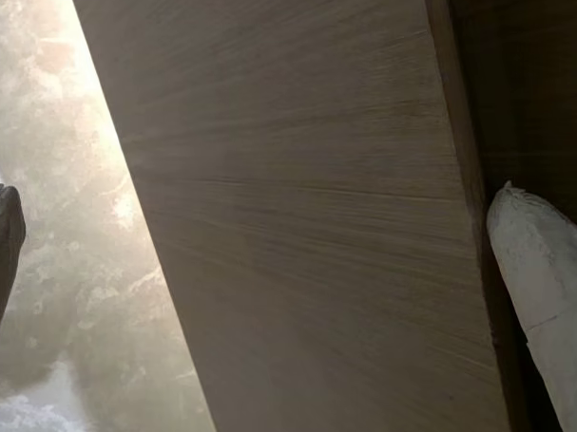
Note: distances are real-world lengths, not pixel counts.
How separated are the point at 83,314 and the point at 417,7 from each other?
1.675ft

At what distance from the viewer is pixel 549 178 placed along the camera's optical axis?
12.0cm

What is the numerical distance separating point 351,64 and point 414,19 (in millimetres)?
20

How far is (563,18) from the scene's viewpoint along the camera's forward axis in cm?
10.8

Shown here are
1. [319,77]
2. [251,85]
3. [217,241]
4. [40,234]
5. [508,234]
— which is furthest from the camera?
[40,234]

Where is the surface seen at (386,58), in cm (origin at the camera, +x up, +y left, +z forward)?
(3.2, -1.9, 13.1)

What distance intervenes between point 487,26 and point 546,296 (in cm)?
5.2

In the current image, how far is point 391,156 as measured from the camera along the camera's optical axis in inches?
5.46

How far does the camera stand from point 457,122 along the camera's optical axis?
0.127 metres

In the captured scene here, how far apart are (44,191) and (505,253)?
1.634 ft

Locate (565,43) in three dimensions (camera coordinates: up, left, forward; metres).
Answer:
(0.029, -0.045, 0.109)

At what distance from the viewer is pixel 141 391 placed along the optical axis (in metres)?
0.597

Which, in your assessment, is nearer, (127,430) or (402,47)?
(402,47)

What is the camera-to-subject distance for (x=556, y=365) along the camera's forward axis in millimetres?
99

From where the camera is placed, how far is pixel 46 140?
538 millimetres

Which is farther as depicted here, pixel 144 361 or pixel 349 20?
pixel 144 361

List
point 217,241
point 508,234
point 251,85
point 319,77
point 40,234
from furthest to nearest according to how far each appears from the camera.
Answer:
point 40,234
point 217,241
point 251,85
point 319,77
point 508,234

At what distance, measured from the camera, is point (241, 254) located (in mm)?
233

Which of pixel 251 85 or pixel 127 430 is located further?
pixel 127 430

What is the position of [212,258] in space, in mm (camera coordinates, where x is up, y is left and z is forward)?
(-19, 33, 262)

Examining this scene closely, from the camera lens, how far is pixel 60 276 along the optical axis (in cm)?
55.0

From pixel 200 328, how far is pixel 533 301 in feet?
0.785

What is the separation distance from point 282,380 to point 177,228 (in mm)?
93
